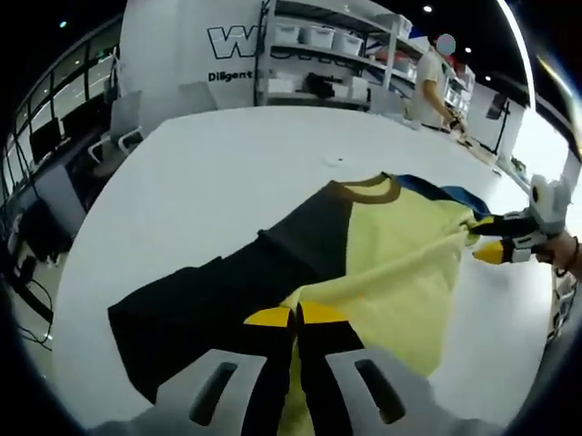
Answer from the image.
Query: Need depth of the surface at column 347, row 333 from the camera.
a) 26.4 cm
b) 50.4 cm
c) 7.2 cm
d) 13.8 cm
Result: c
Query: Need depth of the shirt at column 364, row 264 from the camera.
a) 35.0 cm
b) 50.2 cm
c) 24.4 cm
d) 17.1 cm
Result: d
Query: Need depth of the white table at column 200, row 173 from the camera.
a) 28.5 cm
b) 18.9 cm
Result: a
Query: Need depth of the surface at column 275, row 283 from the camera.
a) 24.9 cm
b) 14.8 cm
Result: b
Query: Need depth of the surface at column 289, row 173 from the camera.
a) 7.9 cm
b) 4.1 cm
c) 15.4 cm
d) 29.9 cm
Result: d
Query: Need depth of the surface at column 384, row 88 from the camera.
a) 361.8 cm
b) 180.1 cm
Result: b
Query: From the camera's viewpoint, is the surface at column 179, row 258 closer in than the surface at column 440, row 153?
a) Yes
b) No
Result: a
